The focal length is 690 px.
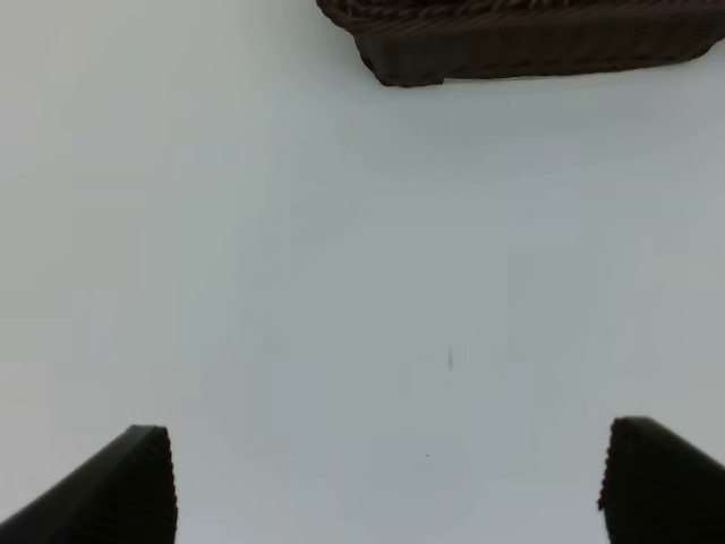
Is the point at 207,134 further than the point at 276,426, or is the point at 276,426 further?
the point at 207,134

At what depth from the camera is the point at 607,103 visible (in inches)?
19.95

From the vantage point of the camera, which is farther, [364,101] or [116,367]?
[364,101]

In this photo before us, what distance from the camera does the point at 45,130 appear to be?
520mm

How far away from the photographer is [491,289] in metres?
0.47

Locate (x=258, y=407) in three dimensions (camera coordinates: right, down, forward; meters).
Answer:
(-0.066, 0.091, 0.448)

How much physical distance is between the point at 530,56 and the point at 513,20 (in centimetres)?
8.2

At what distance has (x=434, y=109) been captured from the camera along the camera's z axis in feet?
1.68

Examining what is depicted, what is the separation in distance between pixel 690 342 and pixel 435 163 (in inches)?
8.19

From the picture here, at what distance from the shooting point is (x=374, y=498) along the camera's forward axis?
427 mm

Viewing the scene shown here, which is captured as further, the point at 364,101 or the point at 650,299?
the point at 364,101

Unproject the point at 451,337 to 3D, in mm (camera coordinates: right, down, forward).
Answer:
(60, 47, 459)

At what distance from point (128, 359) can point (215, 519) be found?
119 millimetres

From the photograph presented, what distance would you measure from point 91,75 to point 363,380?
0.32 meters

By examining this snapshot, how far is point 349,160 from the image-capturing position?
0.50 m

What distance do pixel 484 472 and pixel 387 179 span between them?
21.0 cm

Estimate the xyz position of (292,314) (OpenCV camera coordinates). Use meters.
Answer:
(-0.046, 0.032, 0.468)

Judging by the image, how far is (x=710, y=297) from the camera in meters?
0.46

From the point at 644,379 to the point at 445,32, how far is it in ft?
0.82

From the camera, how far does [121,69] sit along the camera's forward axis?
0.54 meters

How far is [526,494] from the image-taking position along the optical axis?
42.5 centimetres
